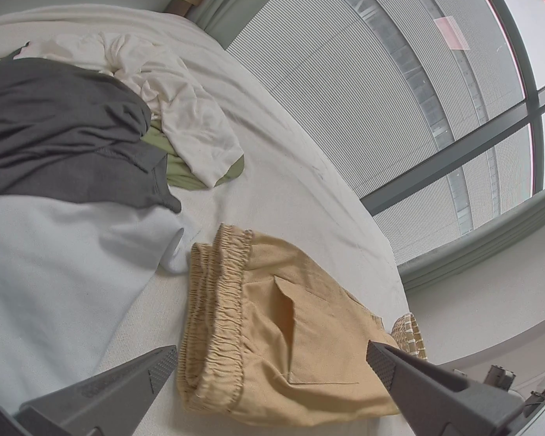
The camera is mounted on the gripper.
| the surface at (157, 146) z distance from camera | 206 millimeters. |
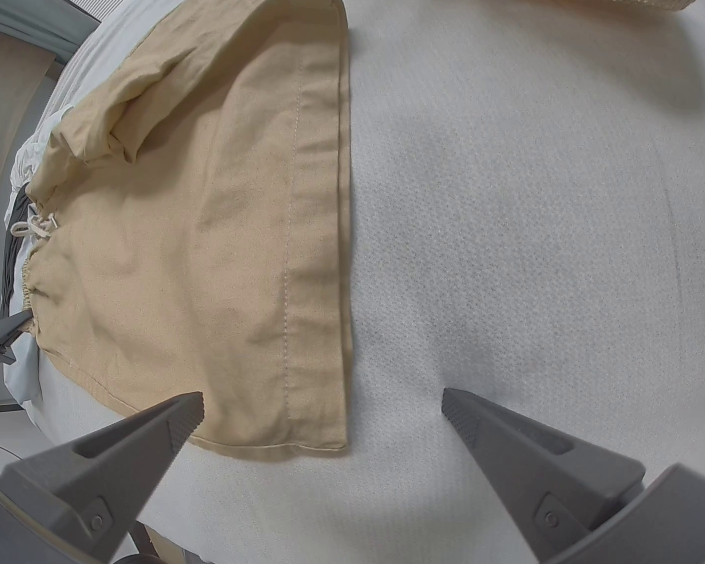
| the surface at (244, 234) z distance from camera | 106 millimeters. |
